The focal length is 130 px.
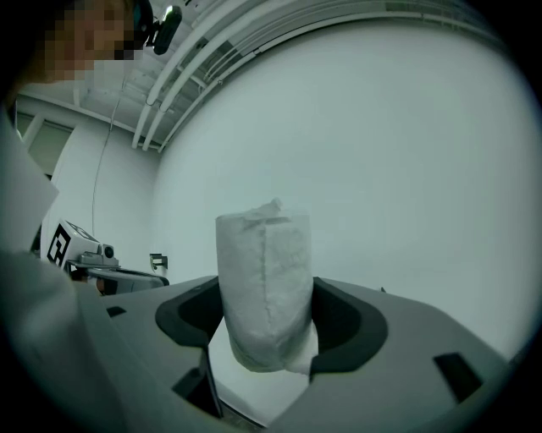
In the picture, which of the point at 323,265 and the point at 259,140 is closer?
the point at 323,265

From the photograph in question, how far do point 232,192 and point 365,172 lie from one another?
426 millimetres

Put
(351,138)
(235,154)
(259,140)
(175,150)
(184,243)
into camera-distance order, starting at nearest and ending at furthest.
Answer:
(351,138) → (259,140) → (235,154) → (184,243) → (175,150)

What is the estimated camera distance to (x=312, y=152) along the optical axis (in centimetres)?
32.9

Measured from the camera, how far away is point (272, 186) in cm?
37.9

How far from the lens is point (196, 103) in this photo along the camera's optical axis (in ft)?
3.15

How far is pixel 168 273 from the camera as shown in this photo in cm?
72.7

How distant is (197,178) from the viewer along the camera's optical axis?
654 millimetres

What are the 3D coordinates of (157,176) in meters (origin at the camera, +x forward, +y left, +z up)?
(1.505, 1.687, 0.560)

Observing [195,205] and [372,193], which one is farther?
[195,205]

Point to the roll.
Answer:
(264, 283)

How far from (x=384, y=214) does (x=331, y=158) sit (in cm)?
18.7

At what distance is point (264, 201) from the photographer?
384 mm

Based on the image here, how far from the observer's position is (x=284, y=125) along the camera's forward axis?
0.40 m

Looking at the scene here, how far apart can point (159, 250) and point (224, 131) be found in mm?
1105

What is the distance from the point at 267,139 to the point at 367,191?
36.2 cm

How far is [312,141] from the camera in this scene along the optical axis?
0.33 meters

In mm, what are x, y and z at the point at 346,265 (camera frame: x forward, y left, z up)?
(246, -169, -116)
